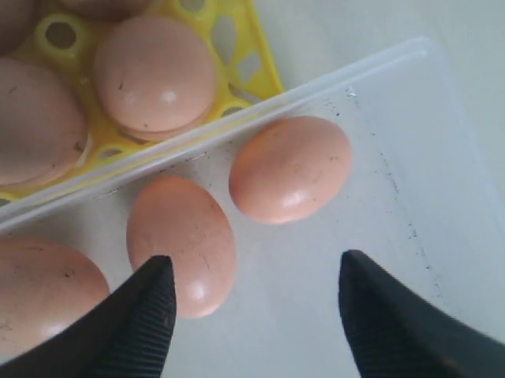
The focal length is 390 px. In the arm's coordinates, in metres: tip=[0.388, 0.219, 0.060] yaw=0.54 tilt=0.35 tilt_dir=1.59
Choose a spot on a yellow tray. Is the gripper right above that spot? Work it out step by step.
Yellow tray: pixel (229, 25)
Spot straight below the gripper: (236, 250)
Offset right in the picture ≈ -0.001 m
Offset up in the picture ≈ 0.095 m
Picture right, in the arm's axes = (cos(yaw), sin(yaw)) = (cos(0.54), sin(0.54)) = (0.858, 0.514)
Picture up, in the arm's axes = (-sin(yaw), cos(yaw)) = (-0.514, 0.858)
Move = offset right × picture right + offset up × picture up = -0.001 × (0.858, 0.514) + 0.095 × (-0.514, 0.858) = (-0.050, 0.081) m
Goal = tip + move = (0.388, 0.219) + (-0.050, 0.081) = (0.338, 0.300) m
Length of the move = √((-0.050)² + 0.081²) = 0.095 m
Lined up (within 0.02 m)? 0.095 ≥ 0.02, so no
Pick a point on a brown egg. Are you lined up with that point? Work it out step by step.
Brown egg: pixel (177, 222)
Spot straight below the gripper: (236, 250)
Offset right in the picture ≈ -0.024 m
Offset up in the picture ≈ 0.013 m
Picture right, in the arm's axes = (cos(yaw), sin(yaw)) = (cos(0.54), sin(0.54)) = (0.858, 0.514)
Picture up, in the arm's axes = (-sin(yaw), cos(yaw)) = (-0.514, 0.858)
Move = offset right × picture right + offset up × picture up = -0.024 × (0.858, 0.514) + 0.013 × (-0.514, 0.858) = (-0.027, -0.001) m
Goal = tip + move = (0.388, 0.219) + (-0.027, -0.001) = (0.361, 0.218) m
Length of the move = √((-0.027)² + (-0.001)²) = 0.027 m
Lined up (within 0.02 m)? 0.027 ≥ 0.02, so no
